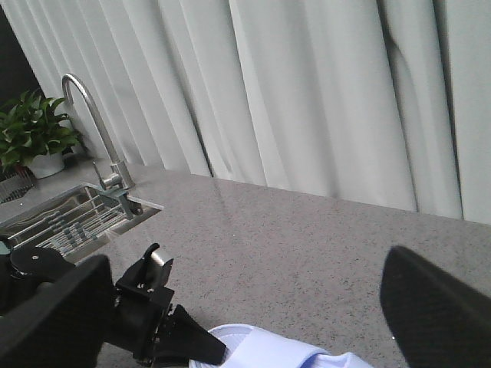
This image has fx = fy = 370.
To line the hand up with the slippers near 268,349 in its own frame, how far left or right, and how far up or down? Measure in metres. 0.023 m right / 0.226 m down.
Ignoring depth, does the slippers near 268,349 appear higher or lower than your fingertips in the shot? Lower.
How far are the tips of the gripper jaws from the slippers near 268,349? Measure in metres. 0.300 m.
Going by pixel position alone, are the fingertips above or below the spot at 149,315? Above.
